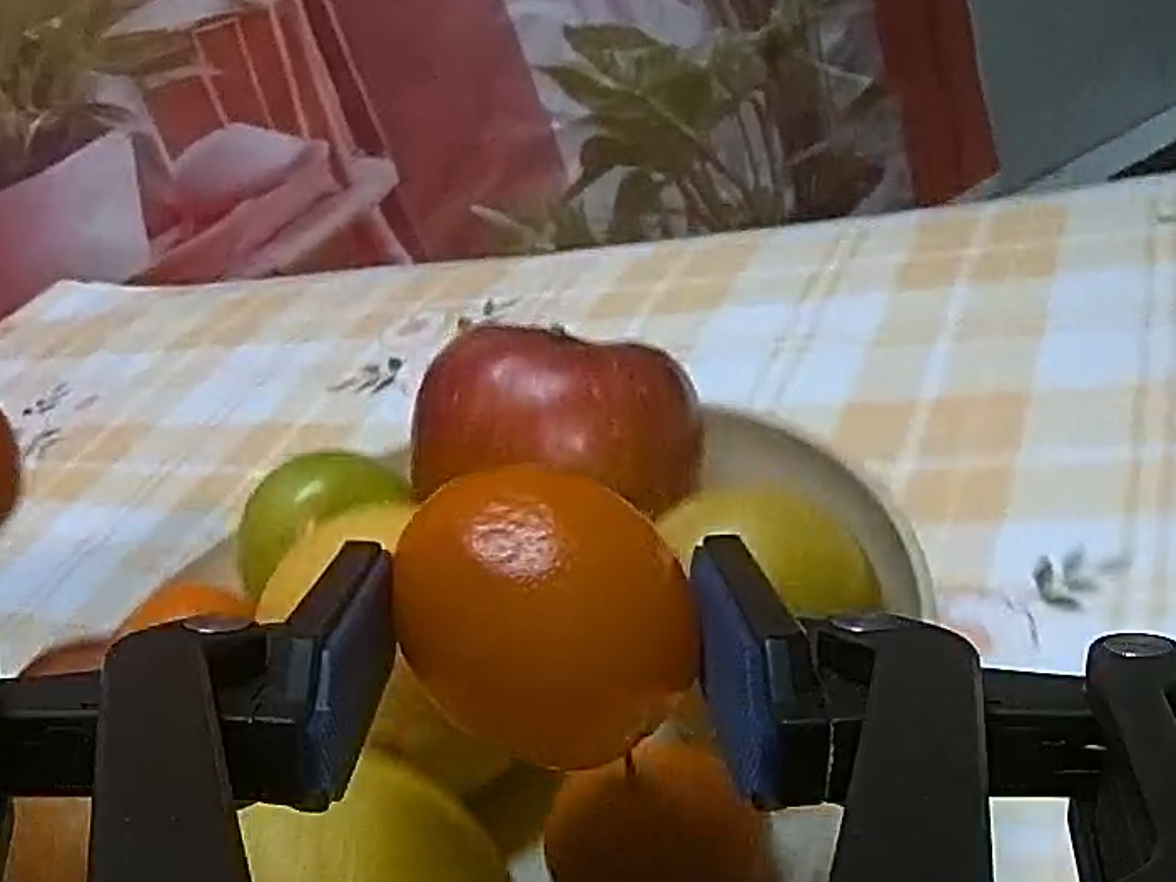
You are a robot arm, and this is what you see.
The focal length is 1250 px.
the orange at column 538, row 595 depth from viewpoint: 131 millimeters.
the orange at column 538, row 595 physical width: 37 millimeters.
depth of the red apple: 245 millimeters.
